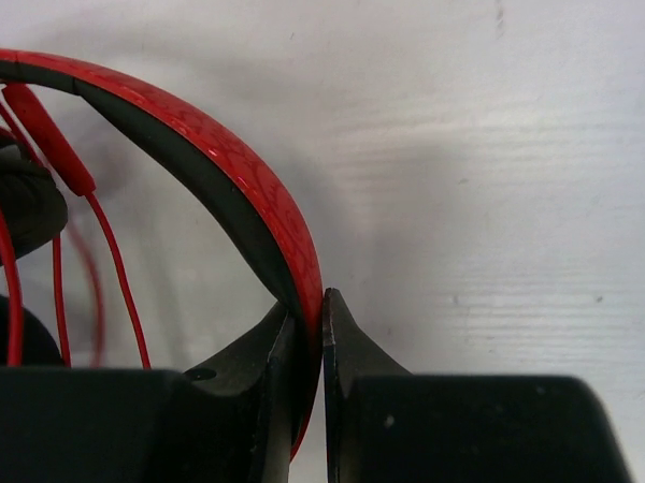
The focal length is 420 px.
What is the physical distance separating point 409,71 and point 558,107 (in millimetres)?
57

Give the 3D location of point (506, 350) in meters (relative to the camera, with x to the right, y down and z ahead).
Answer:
(0.076, 0.045, 0.170)

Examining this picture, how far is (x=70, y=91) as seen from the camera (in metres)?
0.106

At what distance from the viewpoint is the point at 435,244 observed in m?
0.171

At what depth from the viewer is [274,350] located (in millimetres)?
93

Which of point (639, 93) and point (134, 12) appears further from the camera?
point (134, 12)

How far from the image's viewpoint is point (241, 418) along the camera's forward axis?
0.048 metres

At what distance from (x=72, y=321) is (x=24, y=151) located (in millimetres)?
110

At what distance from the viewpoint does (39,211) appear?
136 millimetres

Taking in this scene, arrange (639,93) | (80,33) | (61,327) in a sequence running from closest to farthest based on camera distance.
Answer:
(639,93), (80,33), (61,327)

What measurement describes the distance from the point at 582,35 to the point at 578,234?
7.2 centimetres

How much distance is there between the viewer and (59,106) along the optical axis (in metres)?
0.202

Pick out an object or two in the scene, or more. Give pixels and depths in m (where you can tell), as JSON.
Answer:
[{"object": "band", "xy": [309, 301]}, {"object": "red headband", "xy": [269, 209], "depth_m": 0.107}]

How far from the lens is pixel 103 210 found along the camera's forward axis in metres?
0.204

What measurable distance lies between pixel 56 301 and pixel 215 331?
0.287ft

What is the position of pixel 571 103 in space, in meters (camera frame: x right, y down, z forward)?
(0.092, -0.051, 0.153)

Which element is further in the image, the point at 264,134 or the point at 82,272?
the point at 82,272

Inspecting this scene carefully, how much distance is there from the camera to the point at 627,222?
154 millimetres
